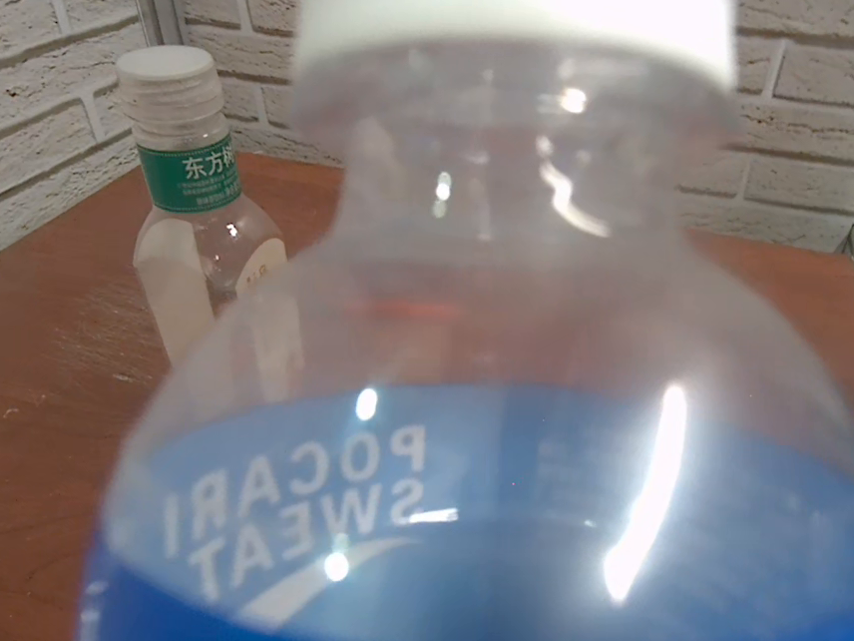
The estimated width of the small white cap at (168, 84) is 4 cm.
